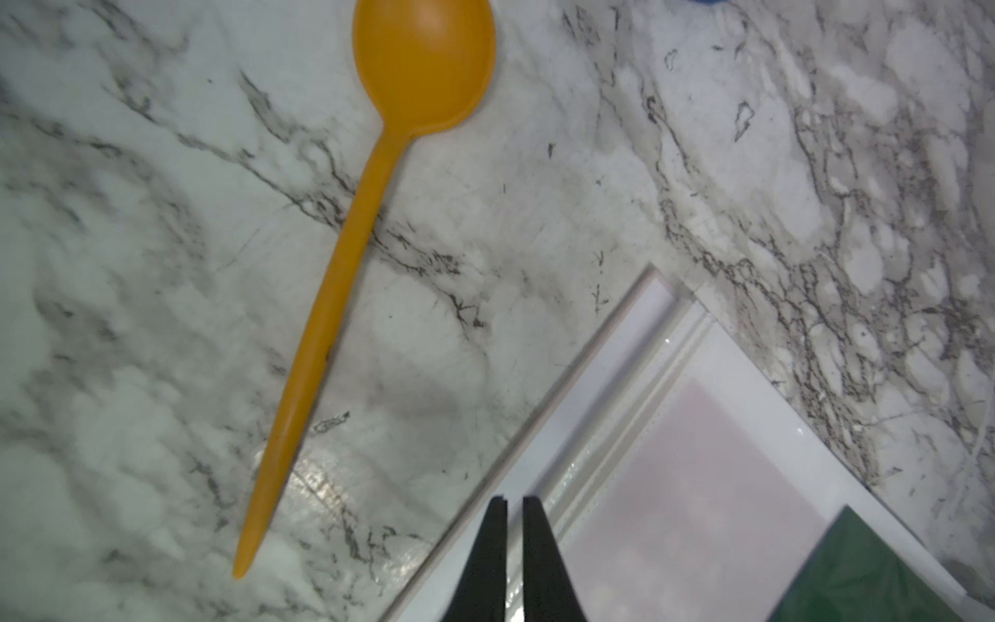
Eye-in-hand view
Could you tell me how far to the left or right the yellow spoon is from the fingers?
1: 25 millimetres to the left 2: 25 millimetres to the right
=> 1
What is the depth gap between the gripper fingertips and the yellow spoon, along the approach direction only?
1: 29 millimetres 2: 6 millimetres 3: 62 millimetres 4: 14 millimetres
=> 3
